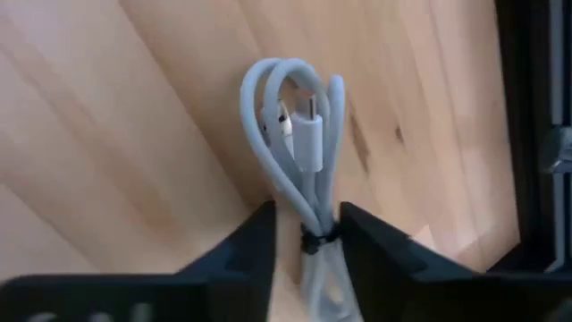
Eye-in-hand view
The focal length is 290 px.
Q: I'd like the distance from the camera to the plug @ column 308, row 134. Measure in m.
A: 0.089 m.
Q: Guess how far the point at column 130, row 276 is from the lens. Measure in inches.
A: 1.4 in.
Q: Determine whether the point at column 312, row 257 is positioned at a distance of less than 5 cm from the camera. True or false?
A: False.
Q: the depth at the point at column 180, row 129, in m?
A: 0.095 m.
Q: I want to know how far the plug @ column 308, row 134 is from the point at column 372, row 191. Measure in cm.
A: 6.2 cm.
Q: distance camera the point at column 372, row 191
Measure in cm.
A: 13.6 cm.
